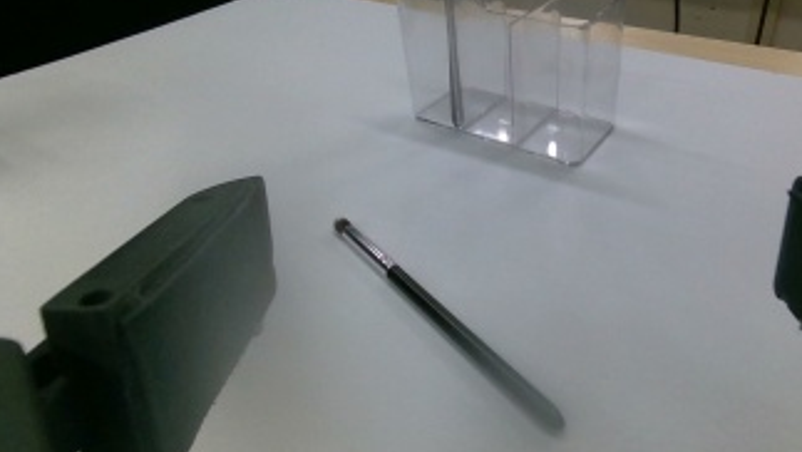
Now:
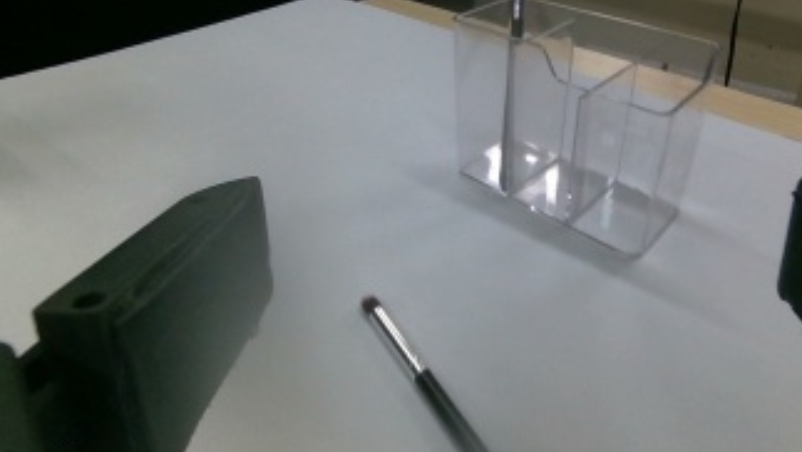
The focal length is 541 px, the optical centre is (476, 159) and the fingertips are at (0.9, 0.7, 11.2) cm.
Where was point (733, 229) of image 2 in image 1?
[671, 138]
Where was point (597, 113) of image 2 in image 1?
[527, 36]
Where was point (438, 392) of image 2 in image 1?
[407, 280]
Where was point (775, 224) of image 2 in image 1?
[717, 134]
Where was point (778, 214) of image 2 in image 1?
[719, 127]
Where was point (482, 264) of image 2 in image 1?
[441, 186]
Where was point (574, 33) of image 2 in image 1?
out of view
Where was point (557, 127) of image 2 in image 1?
[499, 64]
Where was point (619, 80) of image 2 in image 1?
[545, 8]
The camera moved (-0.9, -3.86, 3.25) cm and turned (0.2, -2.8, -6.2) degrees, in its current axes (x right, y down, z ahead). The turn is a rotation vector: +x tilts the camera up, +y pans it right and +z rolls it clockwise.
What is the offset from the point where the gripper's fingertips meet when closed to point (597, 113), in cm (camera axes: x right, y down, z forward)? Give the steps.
Match in image 1: (527, 36)
Lens distortion: small
Without the rotation = (527, 36) rotated by (-0.2, 2.8, 6.2) degrees = (567, 45)
Parallax in y = 45 - 113 = -68 px
Pixels from centre = 45 - 159 = -114 px
Depth = (focal length * move down - pixels from centre * move ahead) / parallax = (541 * (-3.86) - (-114) * 3.25) / (-68) = (-2088.26 - (-370.5)) / (-68) = -1717.76 / (-68) = 25.3 cm
Right of the camera = (x - centre x) * depth / focal length = (597 - 476) * 25.3 / 541 = 5.7 cm
Down from the camera = (y - centre y) * depth / focal length = (113 - 159) * 25.3 / 541 = -2.2 cm
From the fingertips = (right, down, depth) - fingertips = (5.7, -2.2, 25.3) - (0.9, 0.7, 11.2) = (4.8, -2.9, 14.1) cm
Between the fingers? no
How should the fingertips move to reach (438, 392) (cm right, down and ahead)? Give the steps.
Match in image 1: (407, 280)
Lens distortion: small
Without the rotation = (407, 280) rotated by (-0.2, 2.8, 6.2) degrees = (421, 275)
Parallax in y = 275 - 392 = -117 px
Pixels from centre = 275 - 159 = 116 px
Depth = (focal length * move down - pixels from centre * move ahead) / parallax = (541 * (-3.86) - 116 * 3.25) / (-117) = (-2088.26 - 377) / (-117) = -2465.26 / (-117) = 21.1 cm
Right of the camera = (x - centre x) * depth / focal length = (438 - 476) * 21.1 / 541 = -1.5 cm
Down from the camera = (y - centre y) * depth / focal length = (392 - 159) * 21.1 / 541 = 9.1 cm
From the fingertips = (right, down, depth) - fingertips = (-1.5, 9.1, 21.1) - (0.9, 0.7, 11.2) = (-2.4, 8.4, 9.9) cm
Between the fingers? no
